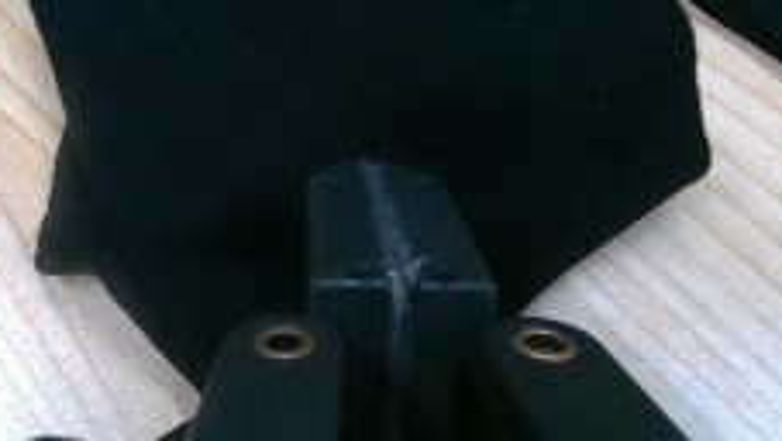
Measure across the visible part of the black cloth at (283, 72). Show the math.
Actual span ≈ 8.8 cm
Endpoints: (60, 85), (689, 49)
Span in the image = √((689 - 60)² + (85 - 49)²) = 630 px
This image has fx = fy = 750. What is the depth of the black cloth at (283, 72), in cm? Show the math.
Distance from the camera = focal length × actual span / span in the image = 750 × 8.8 / 630 = 10.5 cm
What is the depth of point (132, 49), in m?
0.107
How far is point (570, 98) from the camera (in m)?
0.097
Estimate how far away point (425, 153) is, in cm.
9.9
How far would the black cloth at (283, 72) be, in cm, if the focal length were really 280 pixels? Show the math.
Distance from the camera = focal length × actual span / span in the image = 280 × 8.8 / 630 = 3.9 cm
